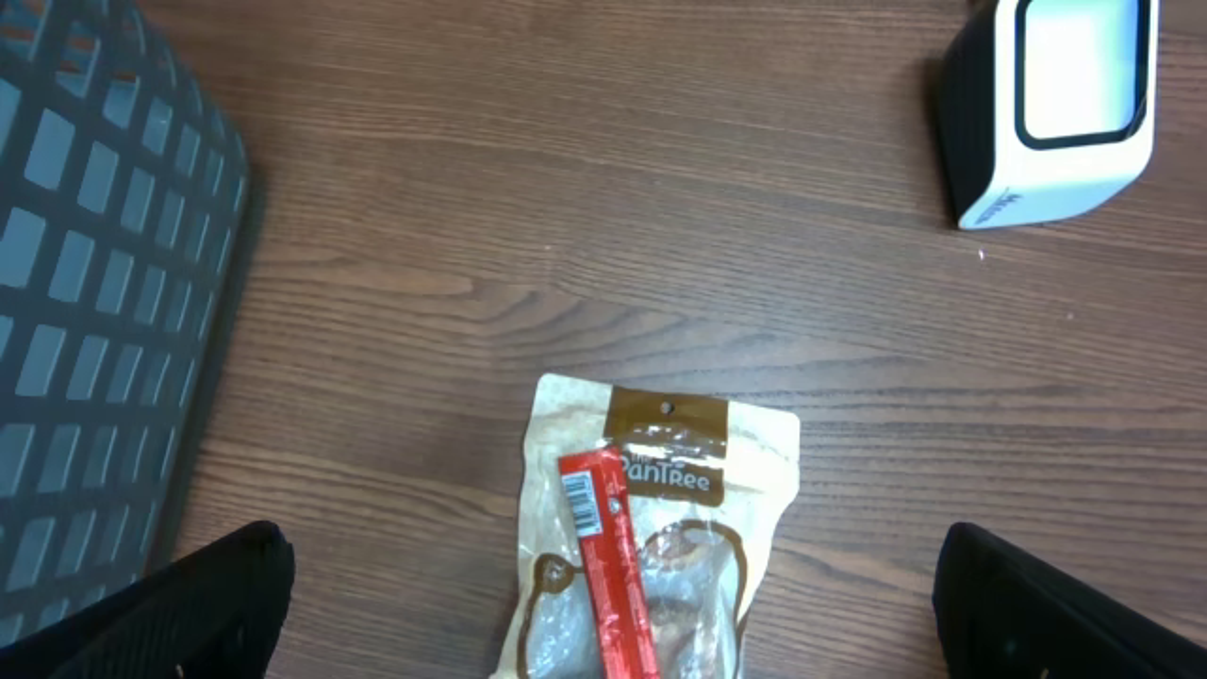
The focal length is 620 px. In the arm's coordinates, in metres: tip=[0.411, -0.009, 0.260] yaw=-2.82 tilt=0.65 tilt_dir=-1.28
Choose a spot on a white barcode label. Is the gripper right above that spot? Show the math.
White barcode label: pixel (576, 481)
Spot straight below the gripper: (589, 491)
Gap right in the image ≈ -0.007 m
Gap up in the image ≈ 0.004 m
Image right, in the arm's axes = (cos(yaw), sin(yaw)) = (cos(-2.82), sin(-2.82)) = (-0.949, -0.316)
Image up, in the arm's axes = (-sin(yaw), cos(yaw)) = (0.316, -0.949)
Move = gap right * image right + gap up * image up = -0.007 * (-0.949, -0.316) + 0.004 * (0.316, -0.949) = (0.008, -0.002) m
Target = tip + move = (0.411, -0.009) + (0.008, -0.002) = (0.419, -0.011) m
Length of the move = sqrt(0.008^2 + (-0.002)^2) = 0.008 m
Lined up (within 0.02 m)? 0.008 < 0.02, so yes
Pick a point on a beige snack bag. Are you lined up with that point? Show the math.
Beige snack bag: pixel (710, 449)
Spot straight below the gripper: (589, 491)
Gap right in the image ≈ 0.068 m
Gap up in the image ≈ 0.023 m
Image right, in the arm's axes = (cos(yaw), sin(yaw)) = (cos(-2.82), sin(-2.82)) = (-0.949, -0.316)
Image up, in the arm's axes = (-sin(yaw), cos(yaw)) = (0.316, -0.949)
Move = gap right * image right + gap up * image up = 0.068 * (-0.949, -0.316) + 0.023 * (0.316, -0.949) = (-0.057, -0.043) m
Target = tip + move = (0.411, -0.009) + (-0.057, -0.043) = (0.354, -0.052) m
Length of the move = sqrt((-0.057)^2 + (-0.043)^2) = 0.071 m
Lined up (within 0.02 m)? 0.071 >= 0.02, so no
